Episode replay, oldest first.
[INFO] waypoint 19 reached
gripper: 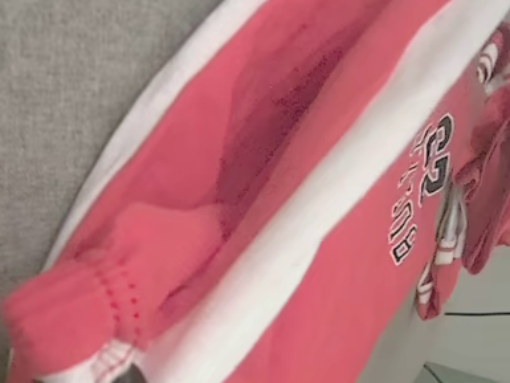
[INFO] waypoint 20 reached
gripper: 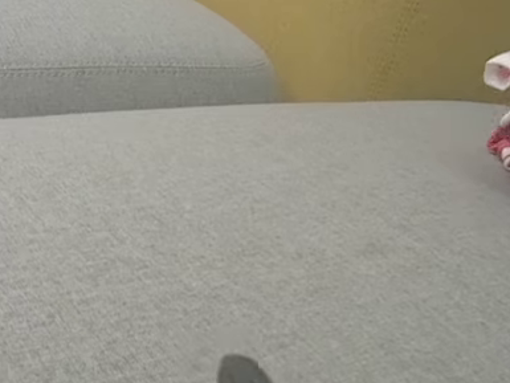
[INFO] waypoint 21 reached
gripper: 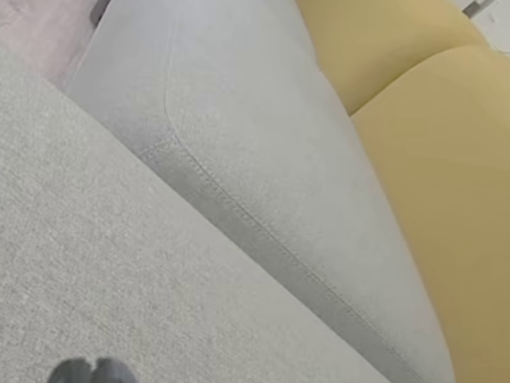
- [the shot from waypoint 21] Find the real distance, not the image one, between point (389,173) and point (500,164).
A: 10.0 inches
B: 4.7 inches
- A
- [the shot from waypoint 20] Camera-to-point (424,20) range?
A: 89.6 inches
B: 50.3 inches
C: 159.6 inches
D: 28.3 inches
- D
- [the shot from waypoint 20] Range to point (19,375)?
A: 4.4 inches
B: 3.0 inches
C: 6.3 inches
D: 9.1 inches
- C
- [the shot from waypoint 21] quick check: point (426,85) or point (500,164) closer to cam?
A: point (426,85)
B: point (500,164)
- B
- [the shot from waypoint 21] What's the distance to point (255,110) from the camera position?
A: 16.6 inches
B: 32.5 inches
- B
